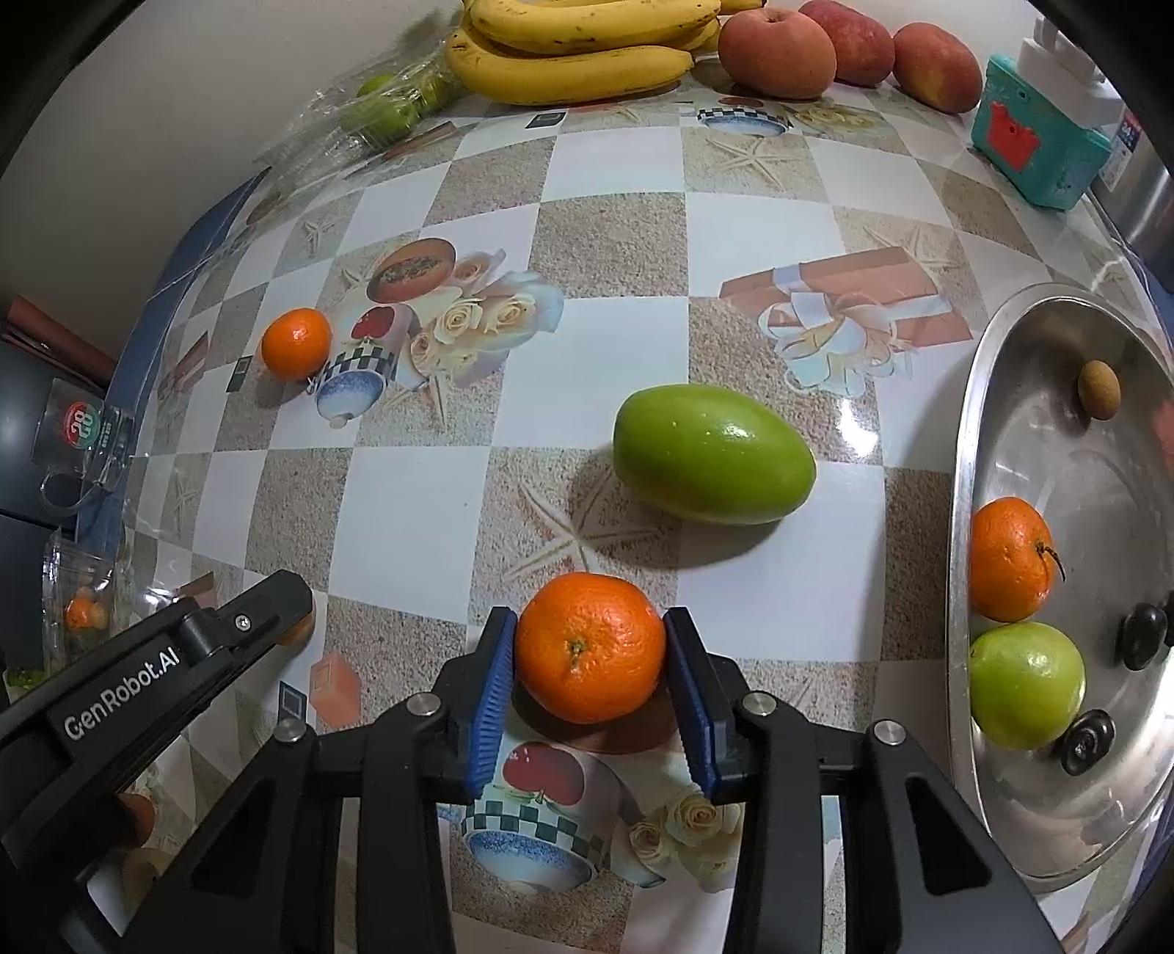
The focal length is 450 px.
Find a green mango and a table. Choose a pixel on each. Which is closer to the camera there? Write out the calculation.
Green mango: pixel (712, 453), depth ≈ 10.1 cm
Table: pixel (410, 485), depth ≈ 15.7 cm
Comparison: 10.1 < 15.7
Answer: green mango
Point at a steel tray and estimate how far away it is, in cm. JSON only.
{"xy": [962, 514], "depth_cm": 8.3}
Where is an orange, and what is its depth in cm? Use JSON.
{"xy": [591, 648], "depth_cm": 9.7}
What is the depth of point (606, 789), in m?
0.117
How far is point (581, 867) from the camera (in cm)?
11.1
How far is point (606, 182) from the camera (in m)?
0.167
